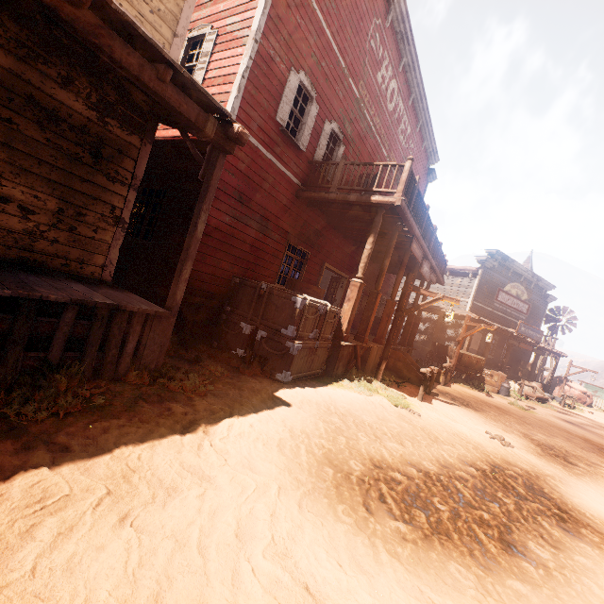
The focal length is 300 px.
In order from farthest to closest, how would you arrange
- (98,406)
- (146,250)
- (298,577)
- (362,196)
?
(362,196) > (146,250) > (98,406) > (298,577)

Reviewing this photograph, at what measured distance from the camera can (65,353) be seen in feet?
11.5

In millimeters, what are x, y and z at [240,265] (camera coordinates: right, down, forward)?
(-1647, -968, 8047)

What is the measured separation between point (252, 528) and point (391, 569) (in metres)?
1.10

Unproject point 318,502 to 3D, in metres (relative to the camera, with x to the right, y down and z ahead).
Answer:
(0.15, 1.87, 2.81)

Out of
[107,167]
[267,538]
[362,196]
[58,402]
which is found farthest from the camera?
[362,196]

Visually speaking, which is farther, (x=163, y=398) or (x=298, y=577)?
(x=163, y=398)

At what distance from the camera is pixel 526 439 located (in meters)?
7.93

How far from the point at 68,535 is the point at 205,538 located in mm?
810

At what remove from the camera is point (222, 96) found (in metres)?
6.82

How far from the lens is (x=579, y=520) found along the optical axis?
13.6ft

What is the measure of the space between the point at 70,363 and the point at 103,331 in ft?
1.57

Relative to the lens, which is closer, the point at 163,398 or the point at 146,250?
the point at 163,398

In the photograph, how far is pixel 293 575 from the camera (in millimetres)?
2004

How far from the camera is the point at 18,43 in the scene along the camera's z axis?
3.77 meters

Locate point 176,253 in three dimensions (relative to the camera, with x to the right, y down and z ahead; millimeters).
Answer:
(-2816, -1095, 6801)

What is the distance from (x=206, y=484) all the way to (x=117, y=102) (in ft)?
18.4

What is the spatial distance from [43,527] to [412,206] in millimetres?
9347

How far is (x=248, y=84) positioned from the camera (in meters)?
6.79

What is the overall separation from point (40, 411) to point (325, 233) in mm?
9641

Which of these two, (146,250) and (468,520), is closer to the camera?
(468,520)

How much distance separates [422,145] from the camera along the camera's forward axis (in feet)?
56.6

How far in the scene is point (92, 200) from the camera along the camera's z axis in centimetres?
486
